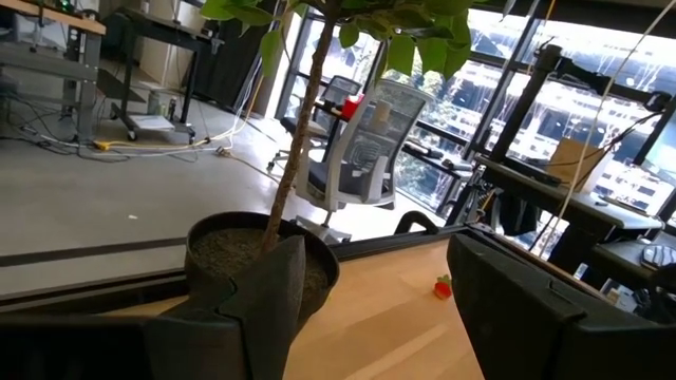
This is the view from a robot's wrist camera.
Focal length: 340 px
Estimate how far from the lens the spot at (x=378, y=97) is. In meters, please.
1.62 metres.
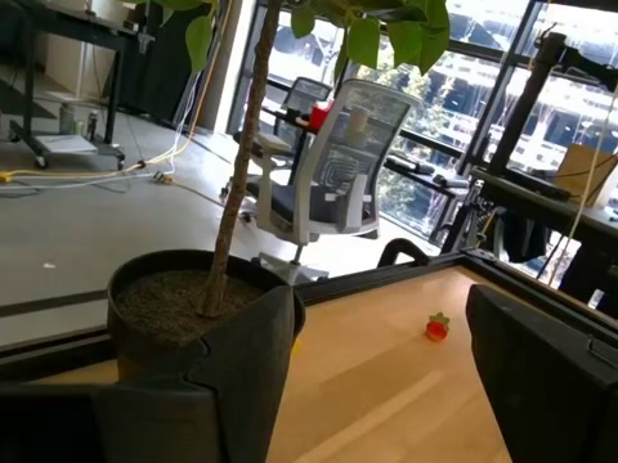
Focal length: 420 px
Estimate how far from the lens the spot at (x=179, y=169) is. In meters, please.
3.40 metres.
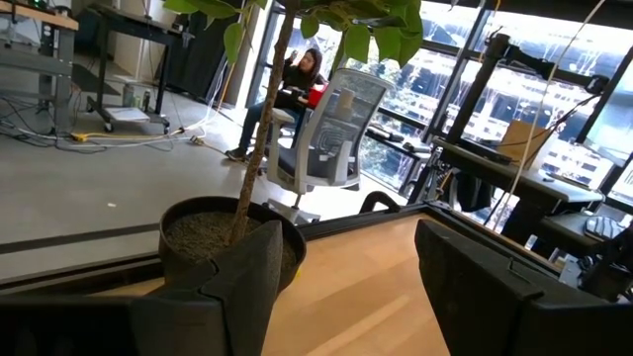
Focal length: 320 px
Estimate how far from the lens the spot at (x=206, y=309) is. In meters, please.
0.06 metres.
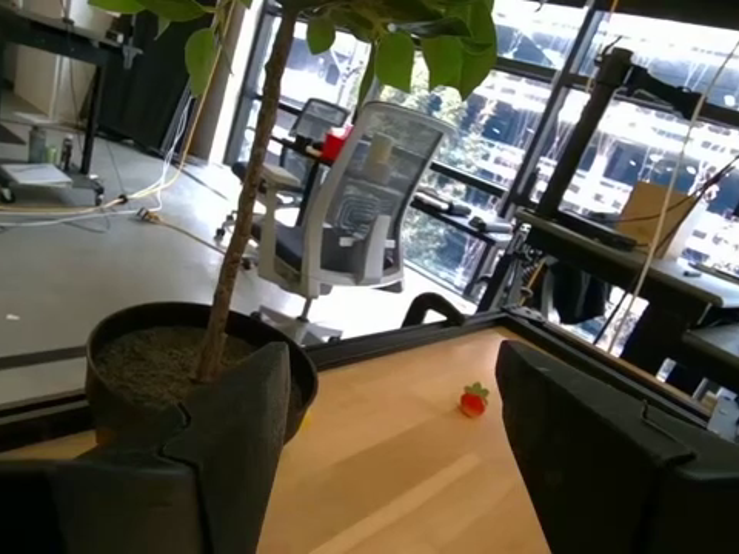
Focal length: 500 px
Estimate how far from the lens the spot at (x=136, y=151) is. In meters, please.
4.17 metres.
